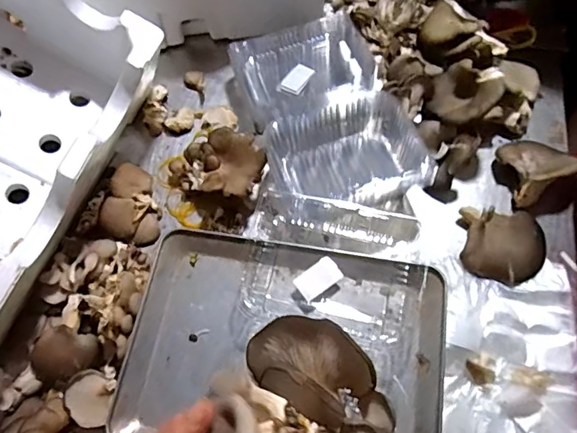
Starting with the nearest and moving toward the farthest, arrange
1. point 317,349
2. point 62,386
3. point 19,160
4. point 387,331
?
point 317,349, point 387,331, point 62,386, point 19,160

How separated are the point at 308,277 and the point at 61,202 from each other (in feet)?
0.986

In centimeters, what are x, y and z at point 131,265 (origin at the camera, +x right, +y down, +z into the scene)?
(-20.9, 6.5, 66.4)

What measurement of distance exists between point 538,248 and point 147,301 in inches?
19.35

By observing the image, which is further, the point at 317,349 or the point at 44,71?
the point at 44,71

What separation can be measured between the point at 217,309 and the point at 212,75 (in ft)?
1.326

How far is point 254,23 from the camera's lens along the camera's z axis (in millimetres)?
774

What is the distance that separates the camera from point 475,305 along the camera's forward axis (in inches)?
24.33

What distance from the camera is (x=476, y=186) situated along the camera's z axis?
700 mm

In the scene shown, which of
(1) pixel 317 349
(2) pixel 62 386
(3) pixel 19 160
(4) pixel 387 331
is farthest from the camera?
(3) pixel 19 160

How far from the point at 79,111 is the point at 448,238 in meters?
0.552

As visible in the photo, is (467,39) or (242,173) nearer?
(242,173)

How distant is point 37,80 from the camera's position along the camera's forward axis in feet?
2.408

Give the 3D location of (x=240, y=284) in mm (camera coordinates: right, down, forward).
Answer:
(-54, 76, 556)

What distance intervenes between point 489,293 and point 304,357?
0.293m

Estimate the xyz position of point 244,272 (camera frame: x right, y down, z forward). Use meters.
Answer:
(-0.049, 0.063, 0.562)

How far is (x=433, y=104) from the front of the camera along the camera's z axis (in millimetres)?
728

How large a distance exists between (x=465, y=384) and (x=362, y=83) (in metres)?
0.421

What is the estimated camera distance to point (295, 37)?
2.517 feet

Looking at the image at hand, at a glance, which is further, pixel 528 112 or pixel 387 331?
pixel 528 112

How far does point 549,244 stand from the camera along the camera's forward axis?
2.166ft

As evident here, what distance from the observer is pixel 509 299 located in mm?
633

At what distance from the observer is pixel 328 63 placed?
751 mm
